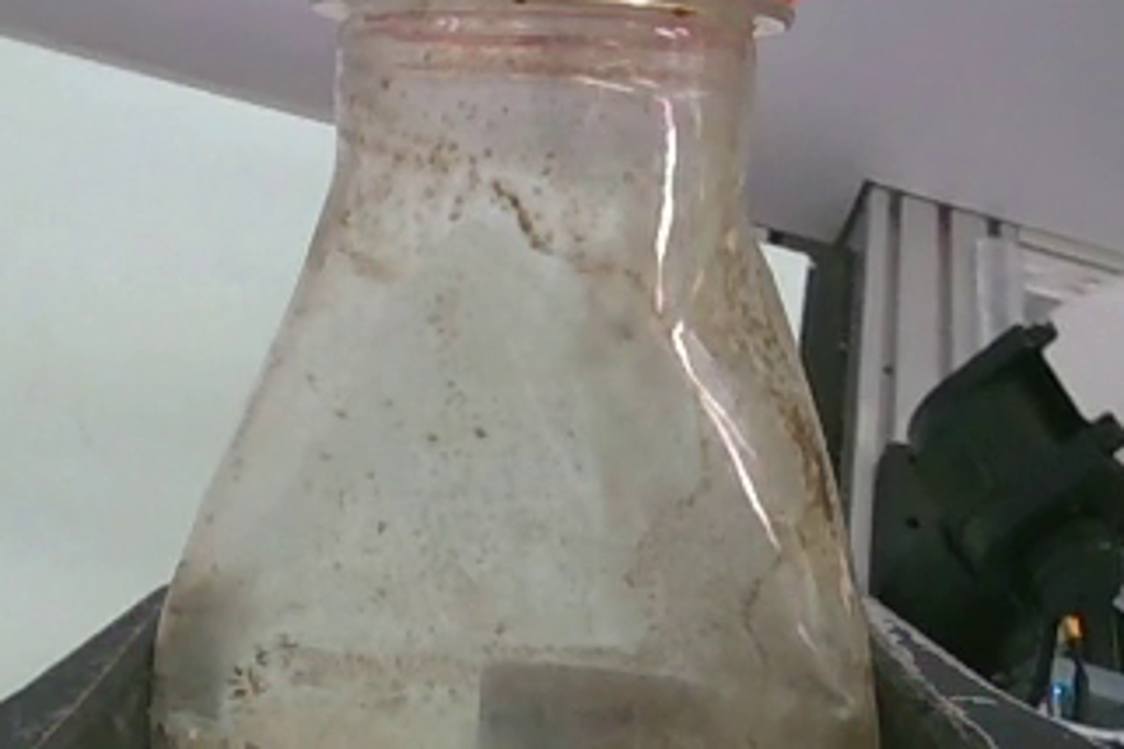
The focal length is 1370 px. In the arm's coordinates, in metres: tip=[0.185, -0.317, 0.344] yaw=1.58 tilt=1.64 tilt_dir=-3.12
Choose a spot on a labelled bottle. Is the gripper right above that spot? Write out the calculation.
Labelled bottle: pixel (512, 712)
Where the gripper would land: (513, 624)
Gap right in the picture ≈ -0.005 m
Gap up in the picture ≈ -0.033 m
Picture right, in the arm's axes = (cos(yaw), sin(yaw)) = (cos(1.58), sin(1.58)) = (-0.009, 1.000)
Picture up, in the arm's axes = (-sin(yaw), cos(yaw)) = (-1.000, -0.009)
Move = gap right × picture right + gap up × picture up = -0.005 × (-0.009, 1.000) + (-0.033) × (-1.000, -0.009) = (0.033, -0.005) m
Goal = tip + move = (0.185, -0.317) + (0.033, -0.005) = (0.218, -0.322) m
Length of the move = √(0.033² + (-0.005)²) = 0.033 m
Lined up (within 0.02 m)? 0.033 ≥ 0.02, so no
